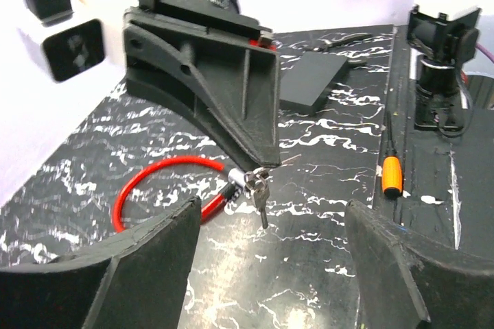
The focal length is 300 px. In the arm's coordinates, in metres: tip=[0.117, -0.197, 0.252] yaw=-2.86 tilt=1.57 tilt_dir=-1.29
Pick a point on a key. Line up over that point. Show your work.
Key: at (260, 193)
Spot straight below the gripper: (319, 319)
Error right in the image ~ -0.018 m
Error up in the image ~ 0.039 m
Image right, in the arm's axes = (cos(yaw), sin(yaw)) = (cos(-2.86), sin(-2.86)) = (-0.961, -0.278)
Image up, in the arm's axes = (-sin(yaw), cos(yaw)) = (0.278, -0.961)
Move = error right * image right + error up * image up = -0.018 * (-0.961, -0.278) + 0.039 * (0.278, -0.961) = (0.028, -0.032) m
Target = tip + move = (0.117, -0.197) + (0.028, -0.032) = (0.145, -0.229) m
Length of the move = sqrt(0.028**2 + (-0.032)**2) = 0.043 m
Lined up before the move (within 0.02 m)? 0.043 >= 0.02, so no
